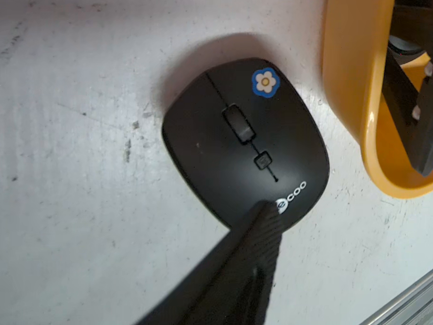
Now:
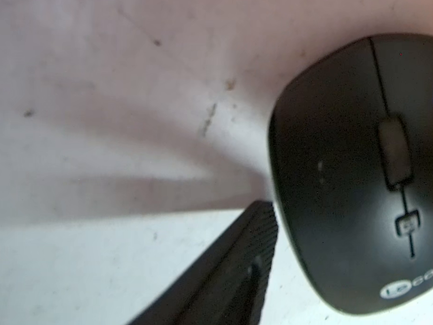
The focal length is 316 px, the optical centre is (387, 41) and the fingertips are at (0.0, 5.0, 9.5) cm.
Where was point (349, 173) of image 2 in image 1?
[216, 143]
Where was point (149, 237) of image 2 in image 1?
[109, 245]
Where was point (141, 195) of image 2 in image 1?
[96, 214]
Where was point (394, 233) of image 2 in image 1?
[256, 168]
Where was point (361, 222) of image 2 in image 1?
[233, 168]
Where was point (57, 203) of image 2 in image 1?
[40, 236]
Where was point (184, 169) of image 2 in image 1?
[121, 186]
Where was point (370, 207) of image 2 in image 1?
[235, 158]
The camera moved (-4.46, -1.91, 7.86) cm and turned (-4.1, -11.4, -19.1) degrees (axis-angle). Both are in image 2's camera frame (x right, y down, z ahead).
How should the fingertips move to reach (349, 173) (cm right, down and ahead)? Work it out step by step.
Same point in image 1: (216, 143)
Lens distortion: small
Without the rotation = (216, 143) rotated by (4.1, 11.4, 19.1) degrees = (274, 66)
Disparity in y = 66 - 173 = -107 px
Pixels from centre = 66 - 41 = 25 px
Depth = (focal length · move down - pixels from centre · move ahead) / disparity = (316 · (-1.91) - 25 · 7.86) / (-107) = (-603.56 - 196.5) / (-107) = -800.06 / (-107) = 7.5 cm
Right of the camera ≈ -0.9 cm
Down from the camera ≈ 2.9 cm
From the fingertips = (right, down, depth) - fingertips = (-0.9, 2.9, 7.5) - (0.0, 5.0, 9.5) = (-0.9, -2.1, -2.0) cm
Between the fingers? no
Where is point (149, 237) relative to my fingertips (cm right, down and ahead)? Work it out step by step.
Same point in image 1: (109, 245)
Lens distortion: small
Without the rotation = (109, 245) rotated by (4.1, 11.4, 19.1) degrees = (173, 114)
Disparity in y = 114 - 237 = -123 px
Pixels from centre = 114 - 41 = 73 px
Depth = (focal length · move down - pixels from centre · move ahead) / disparity = (316 · (-1.91) - 73 · 7.86) / (-123) = (-603.56 - 573.78) / (-123) = -1177.34 / (-123) = 9.6 cm
Right of the camera ≈ -7.3 cm
Down from the camera ≈ 5.6 cm
From the fingertips = (right, down, depth) - fingertips = (-7.3, 5.6, 9.6) - (0.0, 5.0, 9.5) = (-7.3, 0.6, 0.1) cm
Between the fingers? no
